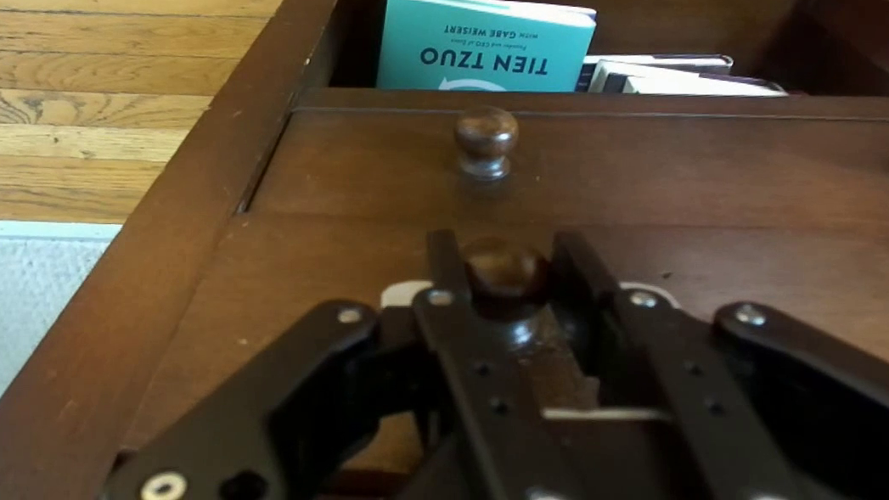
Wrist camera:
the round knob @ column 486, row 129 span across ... 2.3 cm
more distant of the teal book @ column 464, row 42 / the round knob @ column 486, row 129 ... the teal book
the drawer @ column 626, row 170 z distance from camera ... 26.1 cm
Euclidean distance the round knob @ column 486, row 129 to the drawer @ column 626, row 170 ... 6.2 cm
